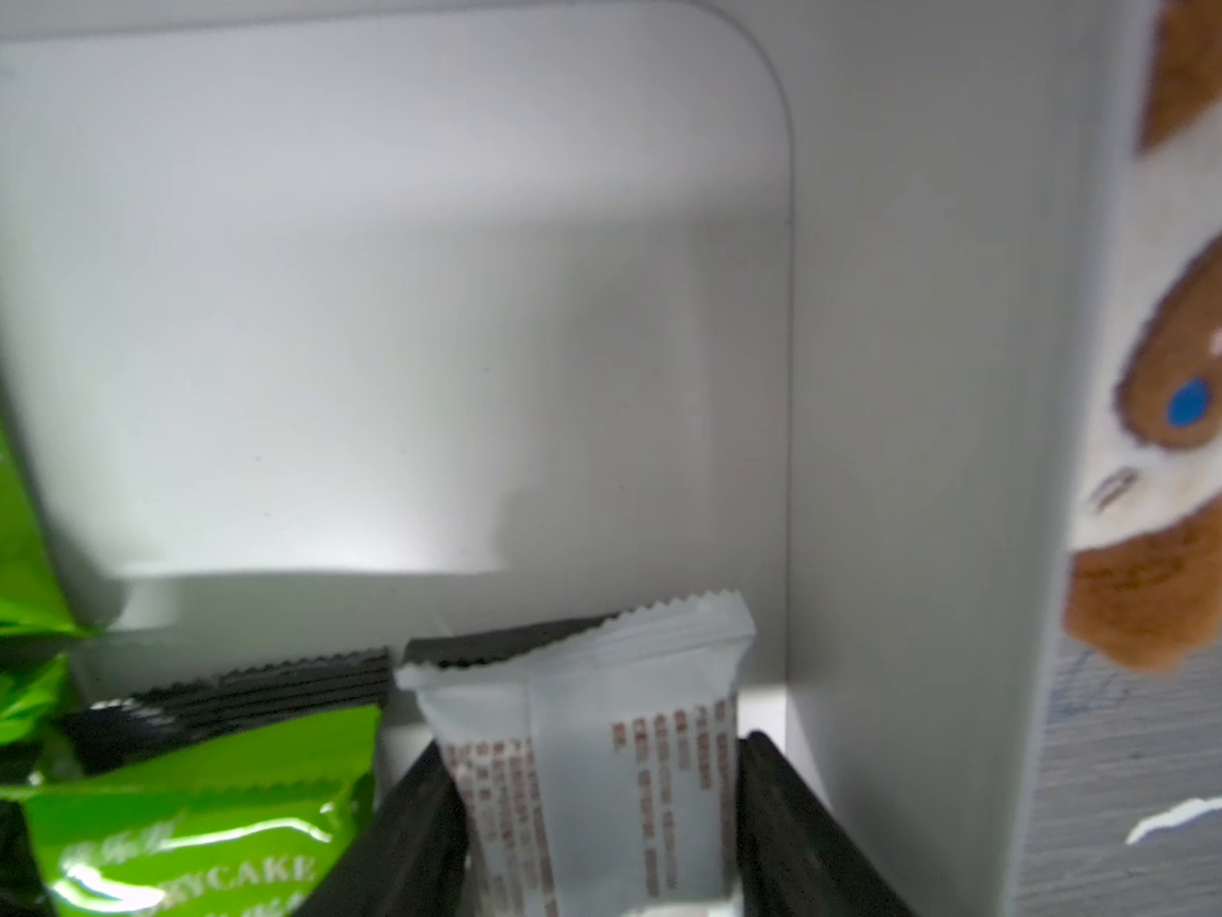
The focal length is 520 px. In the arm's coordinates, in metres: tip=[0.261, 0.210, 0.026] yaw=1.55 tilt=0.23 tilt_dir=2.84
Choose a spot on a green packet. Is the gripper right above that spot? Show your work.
Green packet: pixel (212, 829)
Spot straight below the gripper: (621, 754)
Gap right in the image ≈ -0.061 m
Gap up in the image ≈ 0.004 m
Image right, in the arm's axes = (cos(yaw), sin(yaw)) = (cos(1.55), sin(1.55)) = (0.021, 1.000)
Image up, in the arm's axes = (-sin(yaw), cos(yaw)) = (-1.000, 0.021)
Move = gap right × image right + gap up × image up = -0.061 × (0.021, 1.000) + 0.004 × (-1.000, 0.021) = (-0.005, -0.061) m
New position = tip + move = (0.261, 0.210) + (-0.005, -0.061) = (0.256, 0.149) m
Length of the move = √((-0.005)² + (-0.061)²) = 0.061 m
Lined up (within 0.02 m)? 0.061 ≥ 0.02, so no
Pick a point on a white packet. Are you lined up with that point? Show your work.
White packet: pixel (615, 804)
Spot straight below the gripper: (621, 754)
Gap right in the image ≈ -0.002 m
Gap up in the image ≈ 0.007 m (measured parallel to the ground, though from here the point appears below the landing spot)
Image right, in the arm's axes = (cos(yaw), sin(yaw)) = (cos(1.55), sin(1.55)) = (0.021, 1.000)
Image up, in the arm's axes = (-sin(yaw), cos(yaw)) = (-1.000, 0.021)
Move = gap right × image right + gap up × image up = -0.002 × (0.021, 1.000) + 0.007 × (-1.000, 0.021) = (-0.007, -0.002) m
New position = tip + move = (0.261, 0.210) + (-0.007, -0.002) = (0.254, 0.208) m
Length of the move = √((-0.007)² + (-0.002)²) = 0.007 m
Lined up (within 0.02 m)? 0.007 < 0.02, so yes
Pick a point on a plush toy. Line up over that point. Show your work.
Plush toy: pixel (1205, 396)
Spot straight below the gripper: (621, 754)
Gap right in the image ≈ 0.074 m
Gap up in the image ≈ 0.064 m
Image right, in the arm's axes = (cos(yaw), sin(yaw)) = (cos(1.55), sin(1.55)) = (0.021, 1.000)
Image up, in the arm's axes = (-sin(yaw), cos(yaw)) = (-1.000, 0.021)
Move = gap right × image right + gap up × image up = 0.074 × (0.021, 1.000) + 0.064 × (-1.000, 0.021) = (-0.062, 0.075) m
New position = tip + move = (0.261, 0.210) + (-0.062, 0.075) = (0.199, 0.285) m
Length of the move = √((-0.062)² + 0.075²) = 0.097 m
Lined up to begin with (within 0.02 m)? 0.097 ≥ 0.02, so no
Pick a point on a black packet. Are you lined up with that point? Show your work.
Black packet: pixel (146, 724)
Spot straight below the gripper: (621, 754)
Gap right in the image ≈ -0.084 m
Gap up in the image ≈ 0.006 m
Image right, in the arm's axes = (cos(yaw), sin(yaw)) = (cos(1.55), sin(1.55)) = (0.021, 1.000)
Image up, in the arm's axes = (-sin(yaw), cos(yaw)) = (-1.000, 0.021)
Move = gap right × image right + gap up × image up = -0.084 × (0.021, 1.000) + 0.006 × (-1.000, 0.021) = (-0.008, -0.084) m
New position = tip + move = (0.261, 0.210) + (-0.008, -0.084) = (0.253, 0.126) m
Length of the move = √((-0.008)² + (-0.084)²) = 0.084 m
Lined up (within 0.02 m)? 0.084 ≥ 0.02, so no
